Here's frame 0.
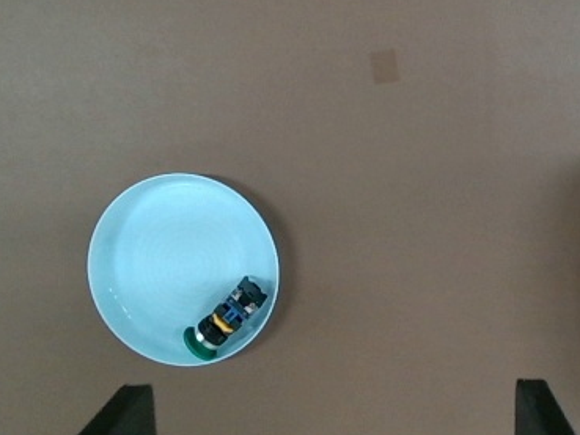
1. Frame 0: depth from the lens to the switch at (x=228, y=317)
55.1 centimetres
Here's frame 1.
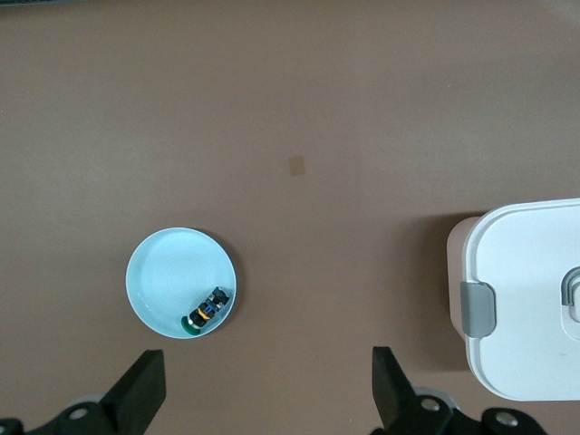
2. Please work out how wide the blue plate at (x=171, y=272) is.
18.3 centimetres
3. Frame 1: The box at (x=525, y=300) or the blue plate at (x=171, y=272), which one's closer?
The box
